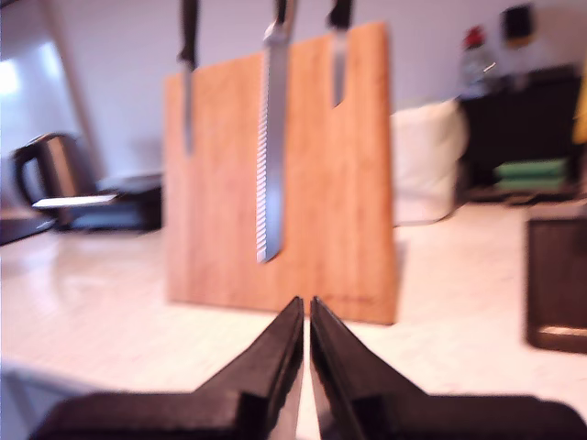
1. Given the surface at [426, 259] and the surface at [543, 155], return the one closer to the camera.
The surface at [426, 259]
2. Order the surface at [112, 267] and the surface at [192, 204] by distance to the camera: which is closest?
The surface at [192, 204]
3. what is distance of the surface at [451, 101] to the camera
About 24.2 inches
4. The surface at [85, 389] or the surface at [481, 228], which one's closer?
The surface at [85, 389]
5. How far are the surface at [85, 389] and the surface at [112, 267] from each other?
About 14.0 inches
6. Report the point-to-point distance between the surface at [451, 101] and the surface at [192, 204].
About 15.9 inches
